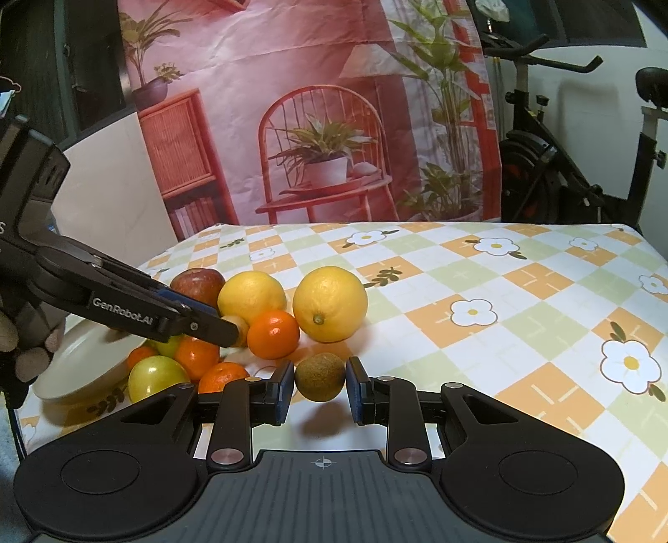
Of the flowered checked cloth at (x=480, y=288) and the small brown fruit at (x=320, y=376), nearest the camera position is the small brown fruit.
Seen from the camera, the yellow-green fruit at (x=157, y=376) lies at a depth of 18.4 cm.
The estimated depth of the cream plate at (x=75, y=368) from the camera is 27.7 cm.
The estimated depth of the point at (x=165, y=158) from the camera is 81.1 cm.
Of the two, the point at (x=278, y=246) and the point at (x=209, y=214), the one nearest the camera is the point at (x=278, y=246).
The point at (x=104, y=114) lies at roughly 100.1 cm from the camera.
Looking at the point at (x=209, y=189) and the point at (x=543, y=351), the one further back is the point at (x=209, y=189).
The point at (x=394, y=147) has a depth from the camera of 95.7 cm.
